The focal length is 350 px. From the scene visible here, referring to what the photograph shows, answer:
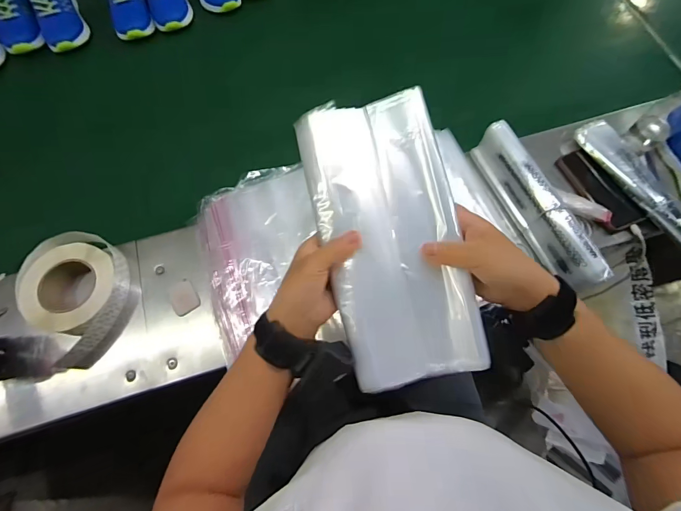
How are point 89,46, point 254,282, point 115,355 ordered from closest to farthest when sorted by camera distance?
1. point 254,282
2. point 115,355
3. point 89,46

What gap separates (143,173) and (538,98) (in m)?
1.033

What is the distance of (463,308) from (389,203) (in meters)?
0.128

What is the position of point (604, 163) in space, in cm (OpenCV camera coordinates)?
(45.3, -15.7, 60.6)

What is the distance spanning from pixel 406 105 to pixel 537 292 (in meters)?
0.220

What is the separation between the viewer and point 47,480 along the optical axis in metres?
0.809

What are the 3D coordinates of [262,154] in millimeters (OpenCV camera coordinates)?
(-182, -236, 828)

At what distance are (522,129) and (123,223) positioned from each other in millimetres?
1069

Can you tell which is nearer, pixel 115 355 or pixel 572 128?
pixel 115 355

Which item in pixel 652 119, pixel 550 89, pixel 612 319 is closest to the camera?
pixel 652 119

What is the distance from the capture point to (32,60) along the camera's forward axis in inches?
29.07

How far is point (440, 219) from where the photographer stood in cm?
35.1

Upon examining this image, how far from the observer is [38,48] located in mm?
748

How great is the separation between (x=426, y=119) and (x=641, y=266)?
56.8 centimetres

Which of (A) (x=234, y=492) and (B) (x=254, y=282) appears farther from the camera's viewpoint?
(B) (x=254, y=282)

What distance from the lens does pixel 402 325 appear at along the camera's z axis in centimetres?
35.1

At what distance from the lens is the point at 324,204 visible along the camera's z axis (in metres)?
0.363

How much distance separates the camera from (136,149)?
0.658m

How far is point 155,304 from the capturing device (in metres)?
0.550

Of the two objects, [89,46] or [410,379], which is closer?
[410,379]

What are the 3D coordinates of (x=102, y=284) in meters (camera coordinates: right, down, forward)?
(-0.349, 0.043, 0.517)

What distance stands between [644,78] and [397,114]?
30.96 inches

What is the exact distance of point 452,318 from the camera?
343mm
